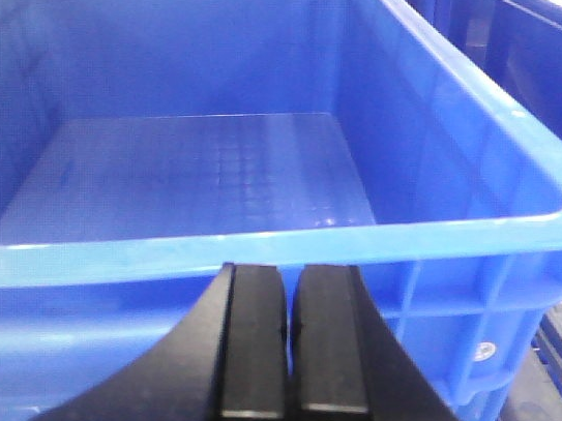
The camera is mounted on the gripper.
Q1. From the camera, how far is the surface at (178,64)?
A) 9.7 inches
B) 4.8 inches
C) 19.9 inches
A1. C

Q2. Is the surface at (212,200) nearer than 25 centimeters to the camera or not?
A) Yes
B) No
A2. B

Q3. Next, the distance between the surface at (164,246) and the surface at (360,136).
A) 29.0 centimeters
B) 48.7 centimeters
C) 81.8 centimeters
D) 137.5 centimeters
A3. A

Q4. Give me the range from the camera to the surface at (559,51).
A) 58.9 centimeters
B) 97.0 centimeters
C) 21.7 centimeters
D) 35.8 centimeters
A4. D

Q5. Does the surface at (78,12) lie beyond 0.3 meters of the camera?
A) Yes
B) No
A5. A

